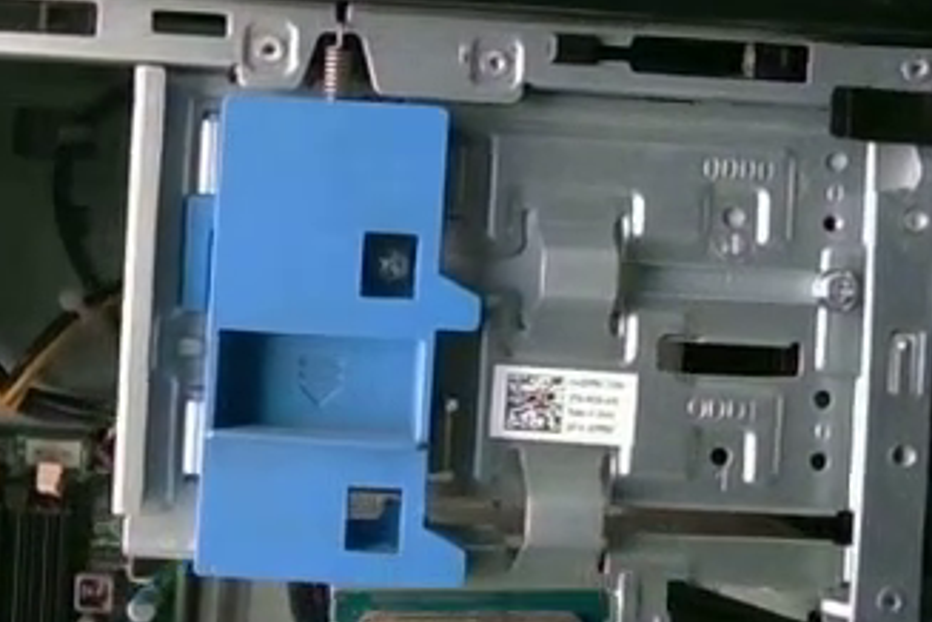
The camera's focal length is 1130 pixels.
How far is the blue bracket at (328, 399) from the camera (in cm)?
19.0
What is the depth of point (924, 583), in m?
0.192
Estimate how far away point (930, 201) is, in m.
0.194
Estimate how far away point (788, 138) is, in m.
0.201
